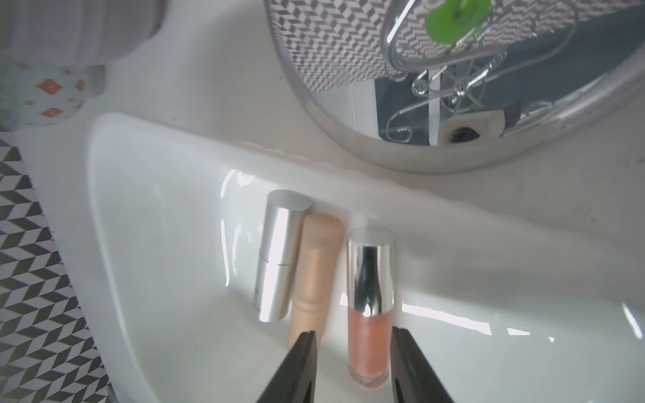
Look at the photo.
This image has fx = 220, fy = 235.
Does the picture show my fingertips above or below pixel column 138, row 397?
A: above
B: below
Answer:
A
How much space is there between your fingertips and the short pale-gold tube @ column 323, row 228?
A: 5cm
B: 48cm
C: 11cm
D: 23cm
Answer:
A
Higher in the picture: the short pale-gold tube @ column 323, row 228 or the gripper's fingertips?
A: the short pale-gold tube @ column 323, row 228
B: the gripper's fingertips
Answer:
A
